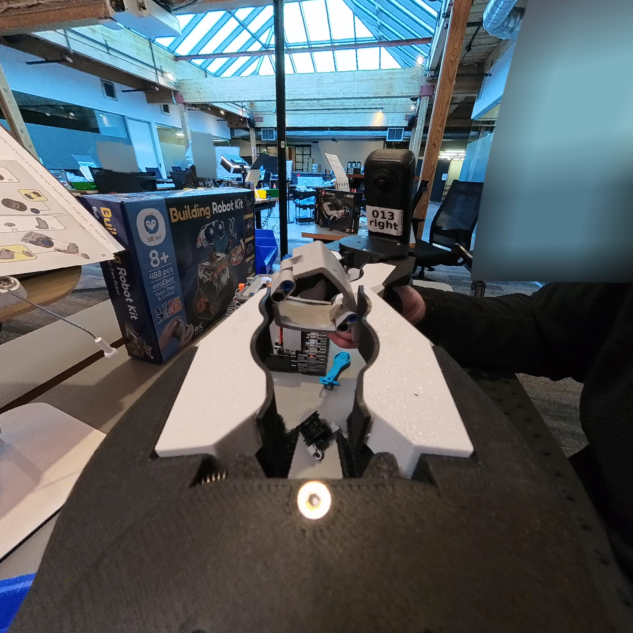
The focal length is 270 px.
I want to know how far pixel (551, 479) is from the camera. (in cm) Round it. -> about 24 cm
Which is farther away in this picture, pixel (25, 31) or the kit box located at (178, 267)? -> pixel (25, 31)
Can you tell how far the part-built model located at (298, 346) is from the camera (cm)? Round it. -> about 35 cm
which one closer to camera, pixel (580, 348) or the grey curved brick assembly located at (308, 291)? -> the grey curved brick assembly located at (308, 291)
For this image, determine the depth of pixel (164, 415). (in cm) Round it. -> about 7 cm
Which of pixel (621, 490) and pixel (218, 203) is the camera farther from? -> pixel (218, 203)
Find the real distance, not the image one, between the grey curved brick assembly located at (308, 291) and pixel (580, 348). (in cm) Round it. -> about 36 cm
